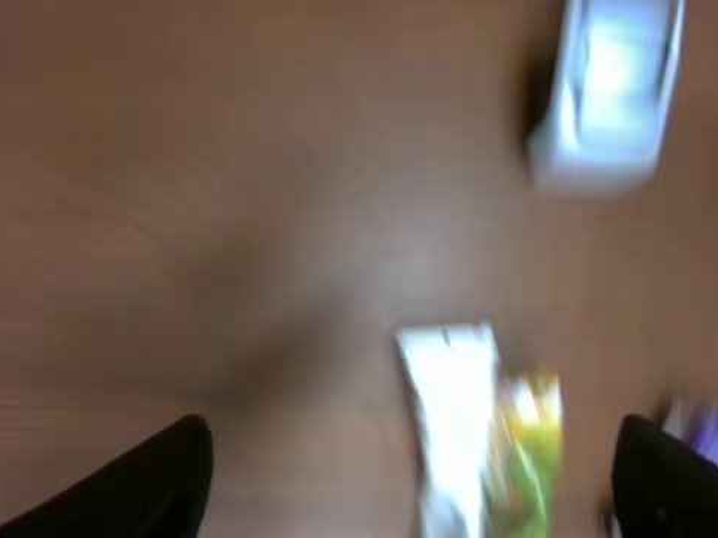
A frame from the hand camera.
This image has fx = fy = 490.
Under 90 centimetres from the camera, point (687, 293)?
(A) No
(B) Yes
B
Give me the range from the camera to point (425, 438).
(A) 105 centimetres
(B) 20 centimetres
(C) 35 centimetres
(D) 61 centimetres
C
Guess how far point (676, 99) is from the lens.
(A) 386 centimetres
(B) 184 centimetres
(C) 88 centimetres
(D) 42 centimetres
D
